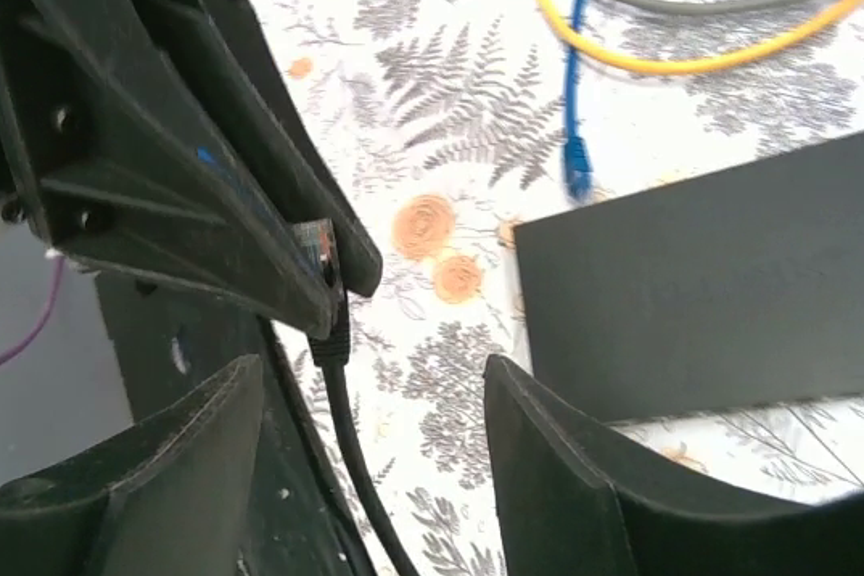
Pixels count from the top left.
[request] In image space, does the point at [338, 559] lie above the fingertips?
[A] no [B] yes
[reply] A
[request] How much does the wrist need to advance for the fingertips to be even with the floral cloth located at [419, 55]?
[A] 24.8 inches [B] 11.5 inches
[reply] B
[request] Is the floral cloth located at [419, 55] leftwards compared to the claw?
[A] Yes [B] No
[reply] B
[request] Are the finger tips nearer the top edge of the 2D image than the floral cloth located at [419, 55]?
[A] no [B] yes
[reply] A
